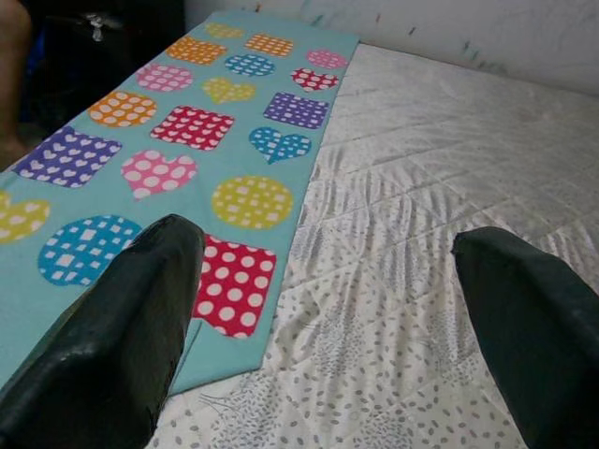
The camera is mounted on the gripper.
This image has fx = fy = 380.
How far is the spot at pixel (476,264) located from the spot at pixel (448,192)? Answer in cm. Tell me briefly.
Answer: Estimated: 68.0 centimetres.
From the spot at pixel (424,299), how far is the spot at pixel (304,341)? Answer in cm. Tell me briefly.
Answer: About 18.3 centimetres, straight-line.
Depth comparison between the spot at pixel (242,72) and the spot at pixel (424,299): which is farther? Tell me briefly.
Answer: Looks like the spot at pixel (242,72).
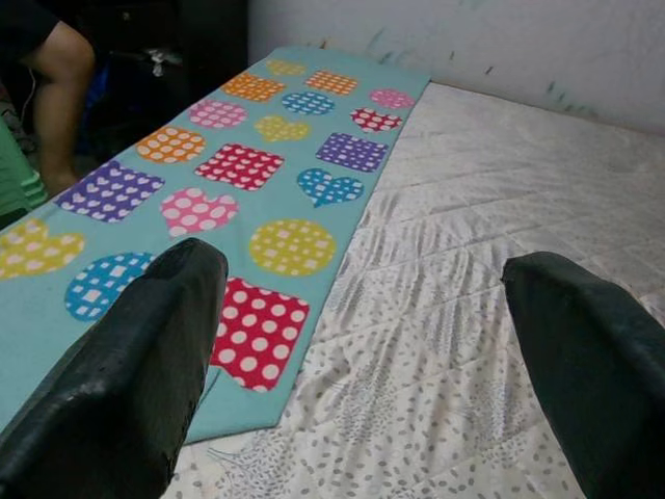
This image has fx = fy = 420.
How far is the spot at pixel (77,230) located from the spot at pixel (406,400)? Answer in cm. Tell me briefly.
Answer: Estimated: 52.0 centimetres.
From the spot at pixel (484,207), how far is the spot at pixel (523,436)? Answer in cm. Tell me briefly.
Answer: About 45.0 centimetres, straight-line.
Depth comparison between the spot at pixel (523,436) and the spot at pixel (566,379): which is farther? Tell me briefly.
Answer: Looks like the spot at pixel (523,436).
